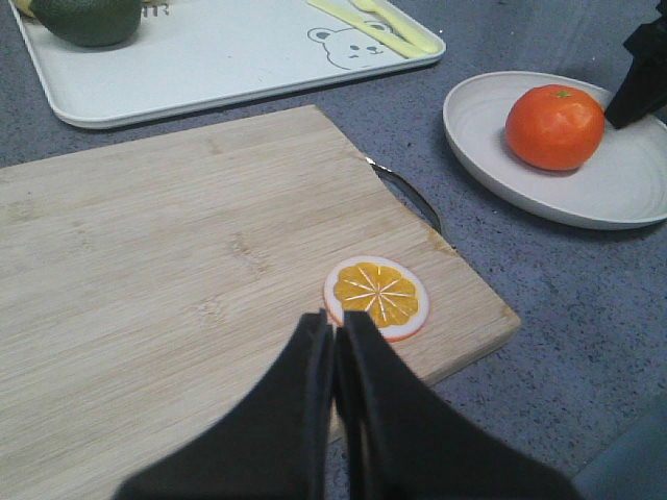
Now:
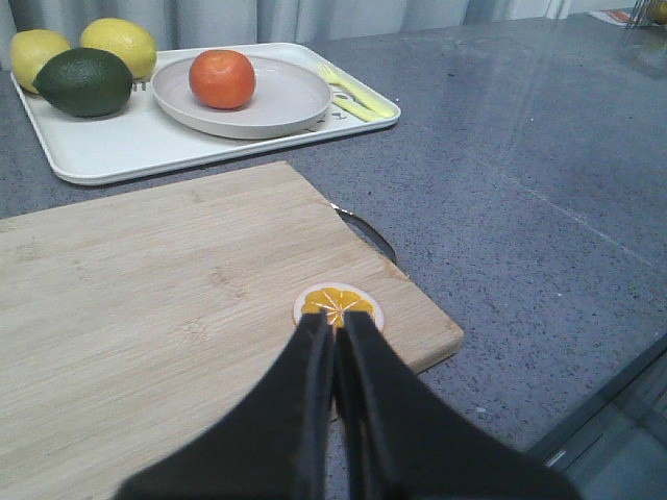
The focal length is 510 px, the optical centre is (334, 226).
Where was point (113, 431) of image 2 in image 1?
[117, 434]
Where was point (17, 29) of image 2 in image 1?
out of view
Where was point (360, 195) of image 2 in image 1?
[398, 147]
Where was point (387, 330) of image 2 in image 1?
[432, 316]
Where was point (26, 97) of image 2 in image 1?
[24, 22]
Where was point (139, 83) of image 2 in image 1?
[150, 8]
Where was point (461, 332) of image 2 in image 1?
[517, 320]
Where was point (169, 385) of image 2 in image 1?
[182, 378]
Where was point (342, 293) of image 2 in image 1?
[380, 269]
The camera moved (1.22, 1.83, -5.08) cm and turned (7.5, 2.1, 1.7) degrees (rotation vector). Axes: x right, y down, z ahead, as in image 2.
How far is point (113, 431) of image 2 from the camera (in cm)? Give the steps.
Same point in image 1: (117, 434)
Lens distortion: small
Corrected for the turn = (117, 434) rotated by (-7.5, -2.1, -1.7) degrees = (87, 529)
Shift in y = 529 - 431 = 98 px
Pixels from centre = 529 - 226 = 303 px
Depth = (focal length * move down - pixels from centre * move ahead) / shift = (510 * 1.83 - 303 * (-5.08)) / 98 = (933.3 - (-1539.24)) / 98 = 2472.54 / 98 = 25.2 cm
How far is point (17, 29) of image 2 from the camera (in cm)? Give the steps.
Same point in image 1: out of view, so can't triangulate
Depth by eye ≈ 60.3 cm
